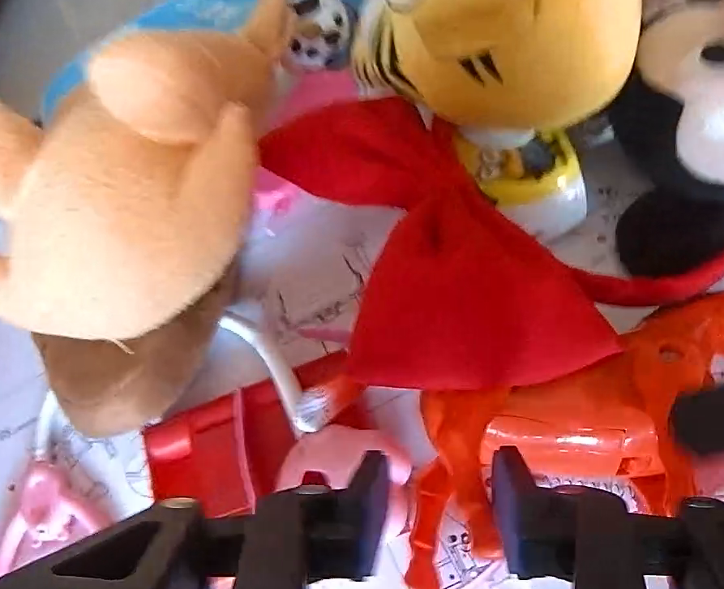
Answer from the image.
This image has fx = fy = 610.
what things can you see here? there's a peach and brown plush, a red fabric bow, a yellow character with black marks, a black and peach toy, a shiny orange plastic item, some pink and red plastic pieces and a dark gripper.
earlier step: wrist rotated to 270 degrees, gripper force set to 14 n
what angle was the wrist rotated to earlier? the wrist was rotated to 270 degrees.
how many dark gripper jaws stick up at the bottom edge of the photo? two of them
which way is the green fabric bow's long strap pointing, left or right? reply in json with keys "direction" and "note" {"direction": "right", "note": "the bow is red, not green"}
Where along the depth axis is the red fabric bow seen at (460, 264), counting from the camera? 20.5 cm
